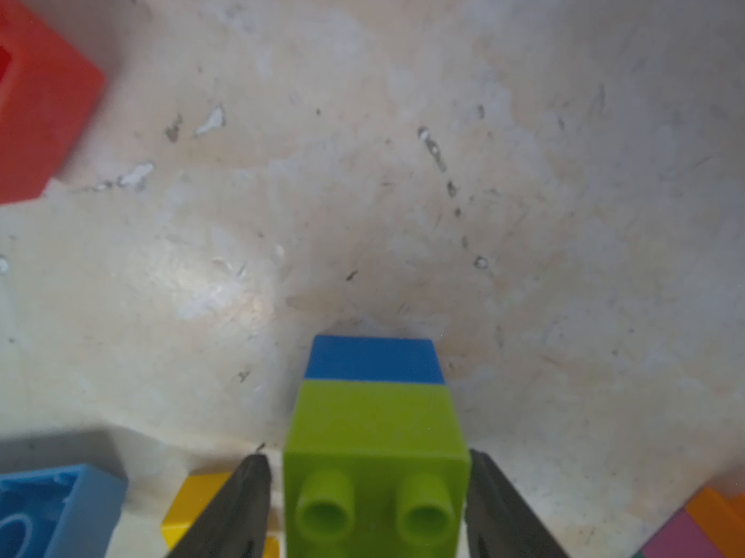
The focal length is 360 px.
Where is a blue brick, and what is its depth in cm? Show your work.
Location: (345, 359)
Edges: (310, 357), (438, 362)
Size in the image = sqrt((438 - 310)^2 + (362 - 357)^2) = 128 px
Actual size: about 3.0 cm
Distance from the camera = focal length * actual size / size in the image = 360 * 3.0 / 128 = 8.4 cm
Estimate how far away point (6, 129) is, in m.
0.062
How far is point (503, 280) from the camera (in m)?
0.090
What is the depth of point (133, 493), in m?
0.110
